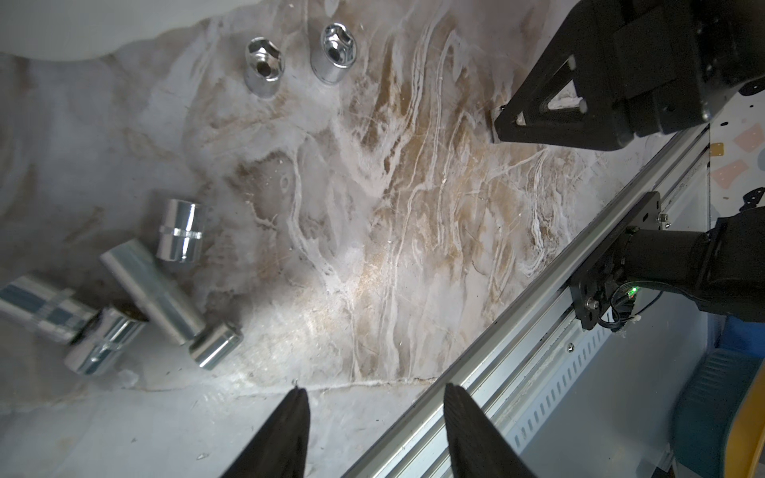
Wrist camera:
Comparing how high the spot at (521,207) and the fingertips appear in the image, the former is higher.
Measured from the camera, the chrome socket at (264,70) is 0.127 meters away.
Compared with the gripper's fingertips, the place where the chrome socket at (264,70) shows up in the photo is higher.
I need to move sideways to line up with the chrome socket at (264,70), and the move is 0.054 meters to the left.
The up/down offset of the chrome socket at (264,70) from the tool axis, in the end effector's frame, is 0.101 meters up.
